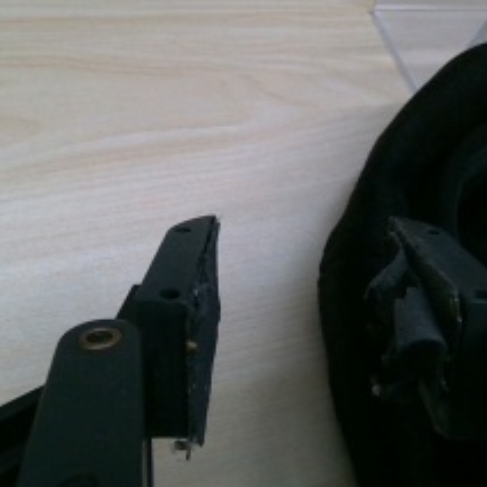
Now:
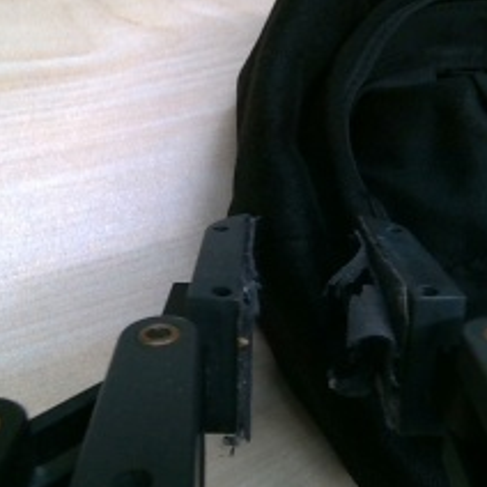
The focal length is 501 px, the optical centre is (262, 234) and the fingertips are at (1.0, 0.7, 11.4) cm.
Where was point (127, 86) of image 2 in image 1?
[275, 152]
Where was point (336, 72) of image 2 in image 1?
[465, 144]
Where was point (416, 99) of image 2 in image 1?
out of view
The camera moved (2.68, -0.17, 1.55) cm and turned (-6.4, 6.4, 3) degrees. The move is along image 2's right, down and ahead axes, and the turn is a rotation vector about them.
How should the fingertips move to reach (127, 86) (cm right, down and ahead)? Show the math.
Same point in image 1: (275, 152)
Lens distortion: small
Without the rotation = (275, 152) rotated by (6.4, -6.4, -3) degrees = (213, 94)
Shift in x = 213 - 127 = 86 px
Pixels from centre = 213 - 262 = -49 px
Depth = (focal length · move right - pixels from centre · move ahead) / shift = (501 · 2.68 - (-49) · 1.55) / 86 = (1342.68 - (-75.95)) / 86 = 1418.63 / 86 = 16.5 cm
Right of the camera = (x - centre x) · depth / focal length = (127 - 262) · 16.5 / 501 = -4.4 cm
Down from the camera = (y - centre y) · depth / focal length = (86 - 234) · 16.5 / 501 = -4.9 cm
From the fingertips = (right, down, depth) - fingertips = (-4.4, -4.9, 16.5) - (1.0, 0.7, 11.4) = (-5.4, -5.6, 5.1) cm
Is that point where the fingertips would close? no
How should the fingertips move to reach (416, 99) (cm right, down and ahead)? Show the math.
Same point in image 1: out of view, so can't triangulate
Depth ≈ 15.6 cm
Right of the camera = (x - centre x) · depth / focal length = (416 - 262) · 15.6 / 501 = 4.8 cm
Down from the camera = (y - centre y) · depth / focal length = (99 - 234) · 15.6 / 501 = -4.2 cm
From the fingertips = (right, down, depth) - fingertips = (4.8, -4.2, 15.6) - (1.0, 0.7, 11.4) = (3.8, -4.9, 4.2) cm
Is that point where the fingertips would close? no
